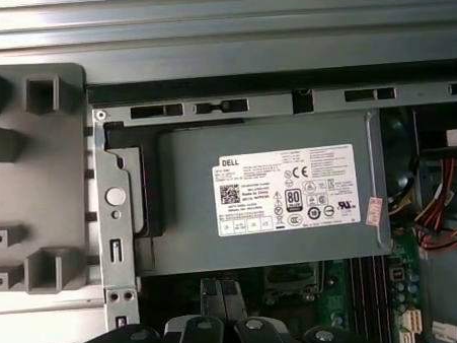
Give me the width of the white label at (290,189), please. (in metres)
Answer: ~0.042 meters.
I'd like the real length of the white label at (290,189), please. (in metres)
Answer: ~0.077 meters.
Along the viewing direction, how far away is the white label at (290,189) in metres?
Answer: ~0.217 meters.
